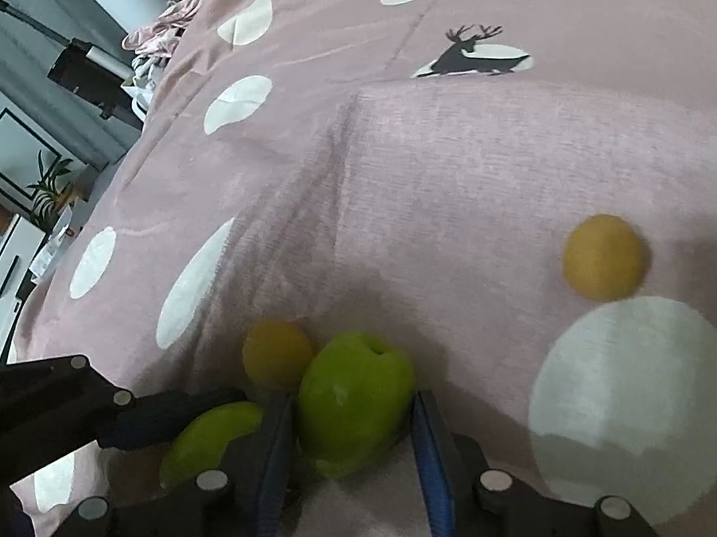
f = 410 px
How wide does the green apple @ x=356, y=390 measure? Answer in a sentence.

The physical width of the green apple @ x=356, y=390 comes out to 0.03 m.

